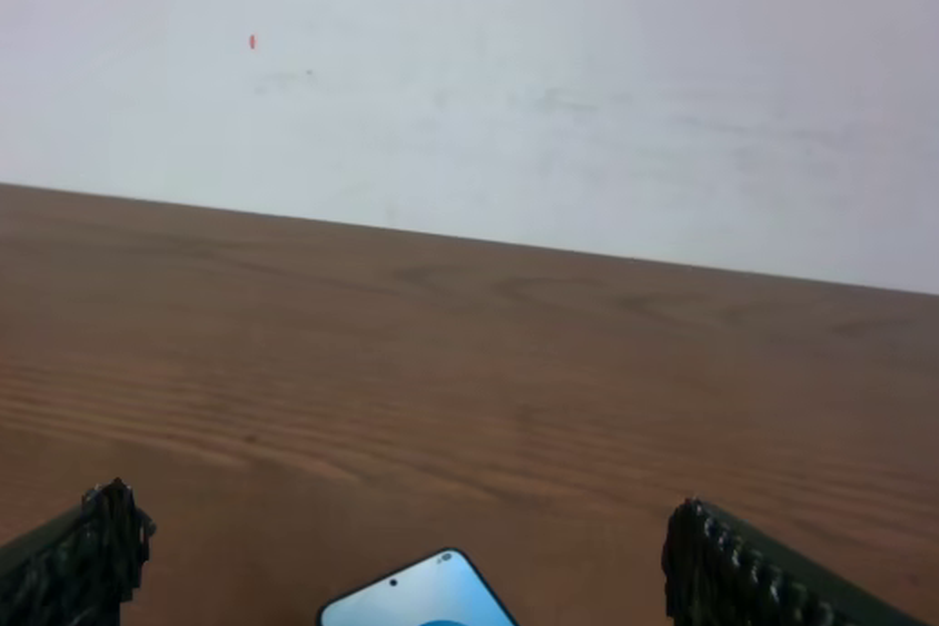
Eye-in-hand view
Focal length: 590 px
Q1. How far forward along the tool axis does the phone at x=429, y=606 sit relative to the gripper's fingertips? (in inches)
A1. 4.0in forward.

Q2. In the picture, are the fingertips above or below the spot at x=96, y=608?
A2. The fingertips appear above the spot at x=96, y=608 in the picture.

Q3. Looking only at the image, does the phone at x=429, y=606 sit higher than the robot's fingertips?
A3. No.

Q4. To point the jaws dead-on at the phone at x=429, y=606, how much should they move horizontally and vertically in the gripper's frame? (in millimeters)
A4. Move the gripper 11mm to the right and 147mm down.

